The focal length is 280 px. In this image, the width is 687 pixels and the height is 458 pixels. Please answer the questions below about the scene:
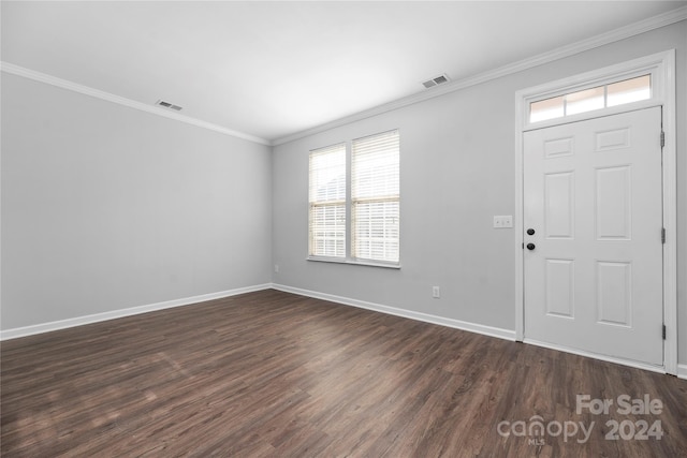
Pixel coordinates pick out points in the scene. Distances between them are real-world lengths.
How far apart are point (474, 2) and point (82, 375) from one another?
424cm

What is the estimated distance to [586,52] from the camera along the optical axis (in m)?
2.62

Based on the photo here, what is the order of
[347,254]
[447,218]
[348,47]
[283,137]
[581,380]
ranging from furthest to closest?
1. [283,137]
2. [347,254]
3. [447,218]
4. [348,47]
5. [581,380]

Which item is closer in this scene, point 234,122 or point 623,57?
point 623,57

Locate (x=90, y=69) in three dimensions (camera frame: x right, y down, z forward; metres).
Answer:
(-2.72, -1.72, 3.05)

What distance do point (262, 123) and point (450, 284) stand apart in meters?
3.76

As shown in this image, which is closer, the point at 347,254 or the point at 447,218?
the point at 447,218

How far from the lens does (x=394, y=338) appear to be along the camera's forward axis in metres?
3.01

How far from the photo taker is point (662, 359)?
7.45 feet

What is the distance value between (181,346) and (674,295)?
14.1 ft

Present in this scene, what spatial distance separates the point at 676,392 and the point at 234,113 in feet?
17.7

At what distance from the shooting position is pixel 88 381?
2.17 meters

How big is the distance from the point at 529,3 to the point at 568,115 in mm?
1097

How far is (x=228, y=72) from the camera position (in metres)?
3.14

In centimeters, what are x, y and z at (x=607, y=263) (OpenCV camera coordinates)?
(234, 30, 252)

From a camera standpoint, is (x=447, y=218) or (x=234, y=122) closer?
(x=447, y=218)

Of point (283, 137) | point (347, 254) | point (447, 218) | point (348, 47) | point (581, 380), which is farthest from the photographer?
point (283, 137)

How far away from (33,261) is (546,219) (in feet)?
17.8

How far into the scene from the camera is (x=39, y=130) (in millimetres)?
3162

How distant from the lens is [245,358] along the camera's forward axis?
2.55 m

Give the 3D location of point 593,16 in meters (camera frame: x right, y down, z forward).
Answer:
(2.03, -1.73, 2.30)

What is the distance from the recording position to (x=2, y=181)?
294 centimetres

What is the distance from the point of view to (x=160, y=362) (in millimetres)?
2484
